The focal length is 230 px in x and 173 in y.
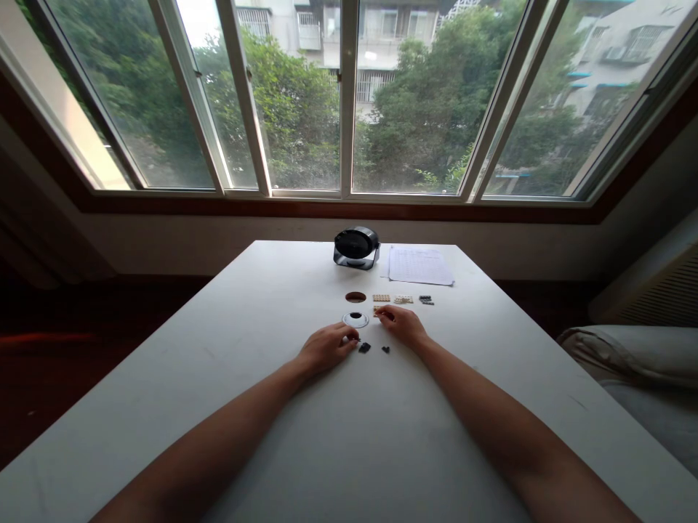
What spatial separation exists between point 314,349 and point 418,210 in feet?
4.313

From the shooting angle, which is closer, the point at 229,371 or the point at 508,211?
the point at 229,371

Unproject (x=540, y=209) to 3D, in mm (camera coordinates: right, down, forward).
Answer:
(1258, -452, 1461)

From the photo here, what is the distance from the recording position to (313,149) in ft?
21.615

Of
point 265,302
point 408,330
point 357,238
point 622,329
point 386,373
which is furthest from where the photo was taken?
point 622,329

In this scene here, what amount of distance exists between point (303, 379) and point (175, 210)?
1752mm

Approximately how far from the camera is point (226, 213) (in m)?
1.530

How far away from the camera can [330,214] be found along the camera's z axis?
5.035 ft

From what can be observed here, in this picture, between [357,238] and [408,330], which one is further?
[357,238]

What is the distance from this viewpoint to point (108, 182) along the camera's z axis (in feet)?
5.544

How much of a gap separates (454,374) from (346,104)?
1.375 metres

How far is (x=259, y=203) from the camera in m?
1.429

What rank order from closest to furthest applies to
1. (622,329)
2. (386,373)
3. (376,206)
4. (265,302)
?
(386,373) → (265,302) → (622,329) → (376,206)

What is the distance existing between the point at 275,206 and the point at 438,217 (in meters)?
1.089

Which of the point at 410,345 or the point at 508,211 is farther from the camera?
the point at 508,211

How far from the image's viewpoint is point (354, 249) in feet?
2.498

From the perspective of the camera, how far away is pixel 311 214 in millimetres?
1527

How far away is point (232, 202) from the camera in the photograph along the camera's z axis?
1442 mm

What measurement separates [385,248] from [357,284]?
335 mm

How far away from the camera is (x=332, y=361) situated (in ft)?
1.405

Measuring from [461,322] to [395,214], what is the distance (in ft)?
3.718

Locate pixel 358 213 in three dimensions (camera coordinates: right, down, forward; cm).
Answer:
(6.1, -42.1, 148.5)

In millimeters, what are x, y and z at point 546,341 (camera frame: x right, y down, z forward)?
(454, 243, 514)
